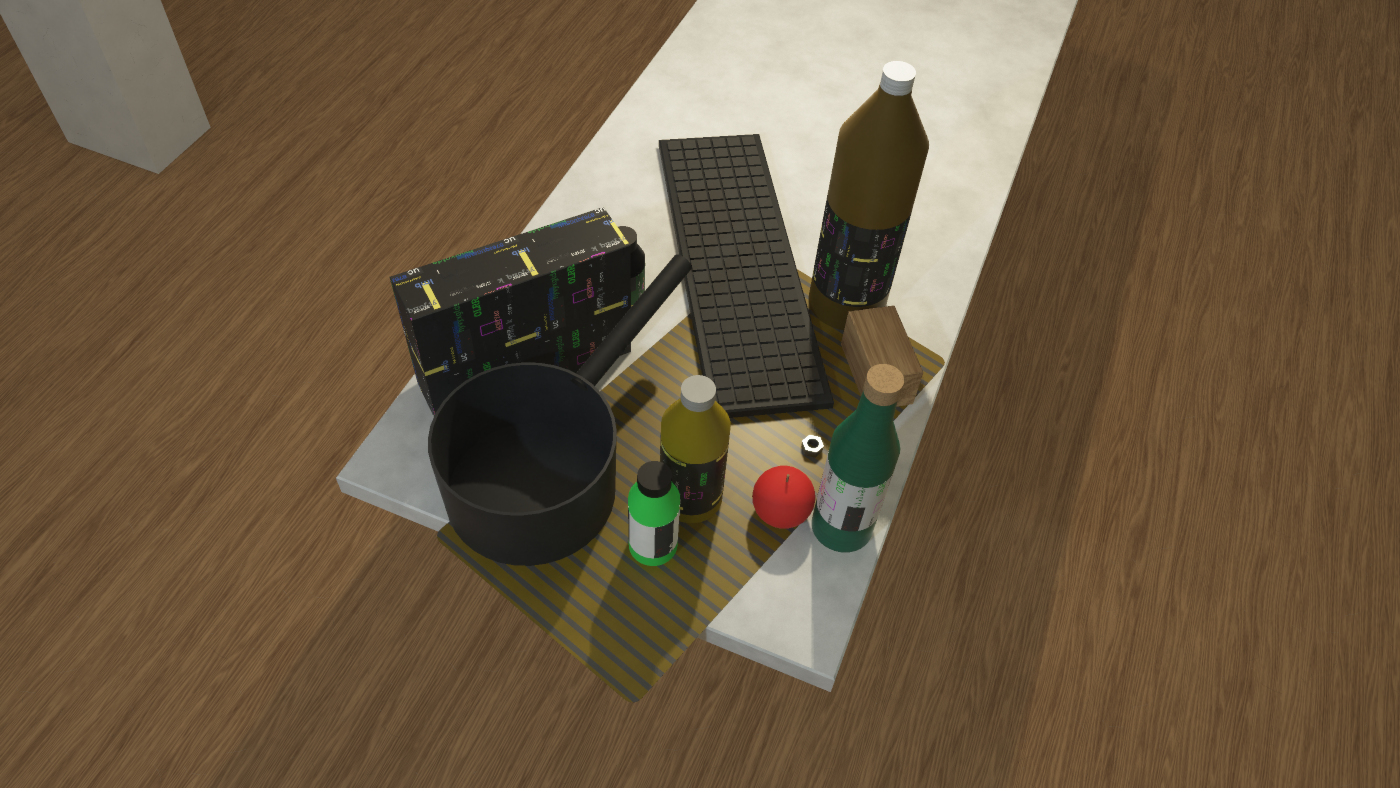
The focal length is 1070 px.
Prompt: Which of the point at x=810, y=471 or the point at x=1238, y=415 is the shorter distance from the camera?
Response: the point at x=810, y=471

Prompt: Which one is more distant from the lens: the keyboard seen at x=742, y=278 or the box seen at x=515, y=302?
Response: the keyboard

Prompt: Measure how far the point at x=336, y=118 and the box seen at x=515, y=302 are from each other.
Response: ~1.75 m

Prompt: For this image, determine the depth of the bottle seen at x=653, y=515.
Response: ~0.94 m

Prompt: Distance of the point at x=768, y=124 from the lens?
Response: ~1.41 m

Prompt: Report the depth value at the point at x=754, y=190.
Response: ~1.31 m

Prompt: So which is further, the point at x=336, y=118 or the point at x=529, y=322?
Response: the point at x=336, y=118

